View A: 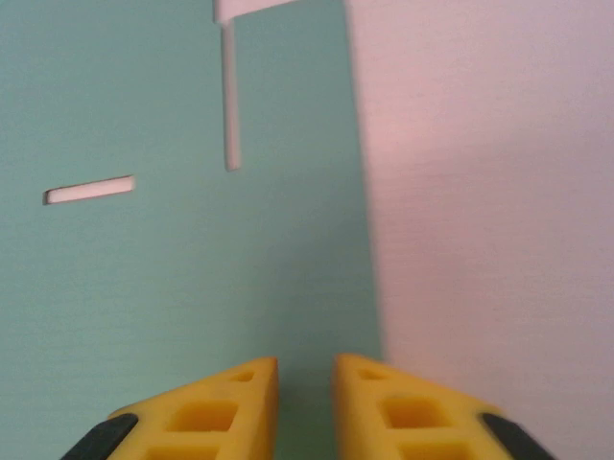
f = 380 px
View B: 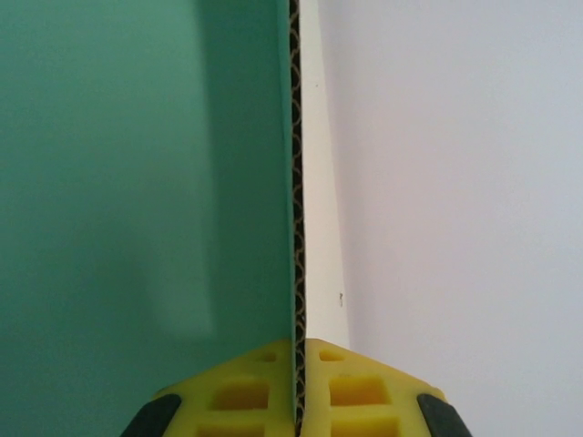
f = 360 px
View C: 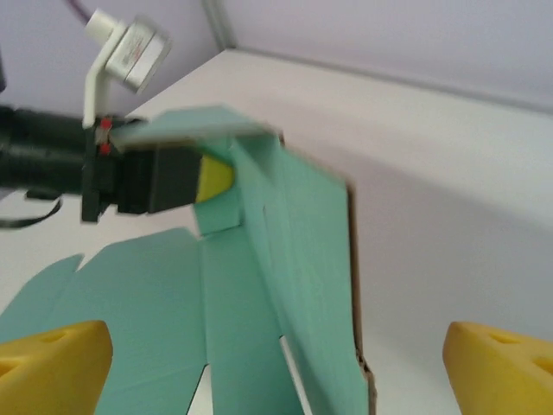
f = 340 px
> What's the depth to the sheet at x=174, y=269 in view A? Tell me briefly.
Roughly 10.4 cm.
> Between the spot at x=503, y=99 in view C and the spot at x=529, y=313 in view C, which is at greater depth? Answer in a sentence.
It's the spot at x=503, y=99 in view C.
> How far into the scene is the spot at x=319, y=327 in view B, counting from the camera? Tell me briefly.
39.9 cm from the camera.
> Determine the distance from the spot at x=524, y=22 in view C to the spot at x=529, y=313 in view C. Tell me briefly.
approx 34.5 cm
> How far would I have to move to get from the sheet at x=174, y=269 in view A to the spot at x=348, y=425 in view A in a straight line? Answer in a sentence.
My estimate is 6.1 cm.
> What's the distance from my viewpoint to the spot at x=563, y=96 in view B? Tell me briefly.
Roughly 39.7 cm.
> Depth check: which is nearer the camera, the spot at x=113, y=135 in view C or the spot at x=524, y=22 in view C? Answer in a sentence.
That would be the spot at x=113, y=135 in view C.
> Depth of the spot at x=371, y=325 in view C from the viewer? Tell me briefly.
Roughly 28.6 cm from the viewpoint.
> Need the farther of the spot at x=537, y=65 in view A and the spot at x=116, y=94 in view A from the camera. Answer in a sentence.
That would be the spot at x=116, y=94 in view A.
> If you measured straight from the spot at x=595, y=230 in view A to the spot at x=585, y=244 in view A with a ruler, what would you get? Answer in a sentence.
That's roughly 0.4 cm.
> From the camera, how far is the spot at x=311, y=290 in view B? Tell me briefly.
Roughly 37.6 cm from the viewpoint.
